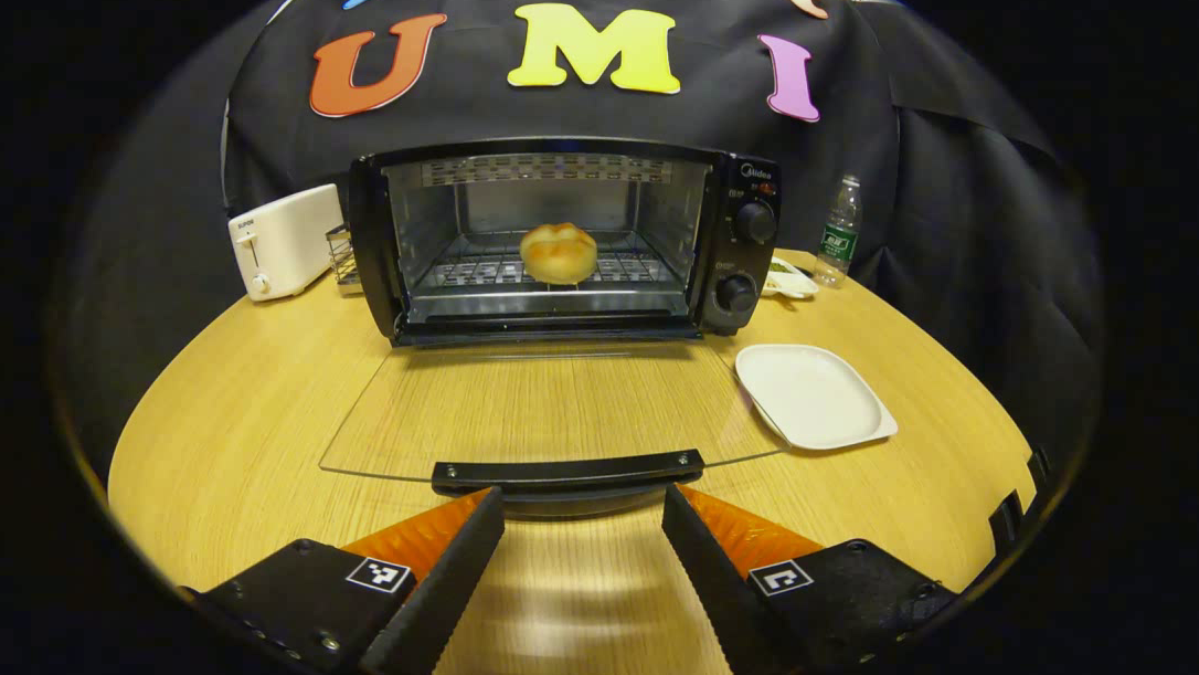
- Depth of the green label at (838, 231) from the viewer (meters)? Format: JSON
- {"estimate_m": 0.398}
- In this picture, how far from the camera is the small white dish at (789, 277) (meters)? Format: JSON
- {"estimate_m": 0.422}
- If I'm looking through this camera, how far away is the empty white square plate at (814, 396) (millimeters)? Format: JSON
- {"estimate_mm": 244}
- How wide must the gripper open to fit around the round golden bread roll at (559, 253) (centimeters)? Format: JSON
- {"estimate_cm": 6.4}
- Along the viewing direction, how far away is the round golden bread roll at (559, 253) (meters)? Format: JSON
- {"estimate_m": 0.275}
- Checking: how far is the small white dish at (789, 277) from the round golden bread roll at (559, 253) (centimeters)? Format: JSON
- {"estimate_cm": 33.3}
